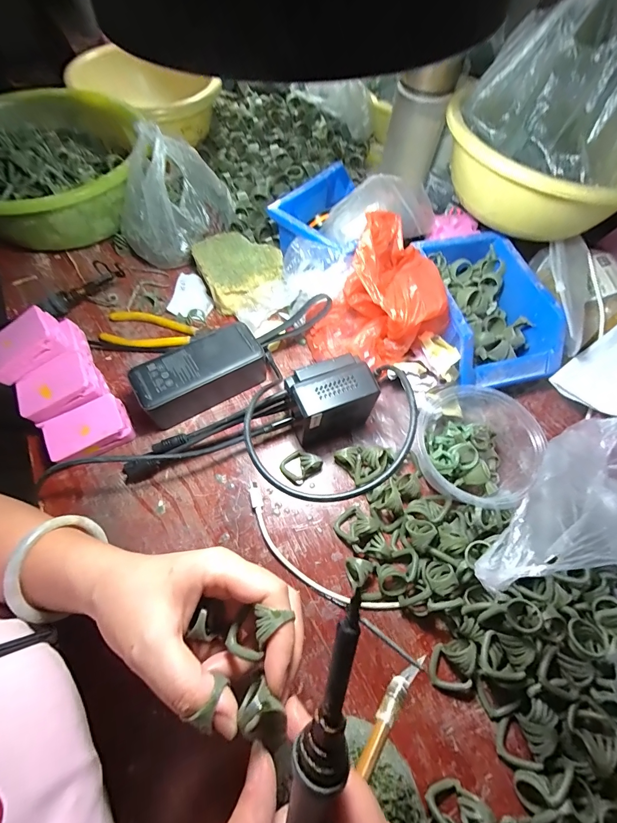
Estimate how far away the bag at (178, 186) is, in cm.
43.8
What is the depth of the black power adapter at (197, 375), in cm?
36.8
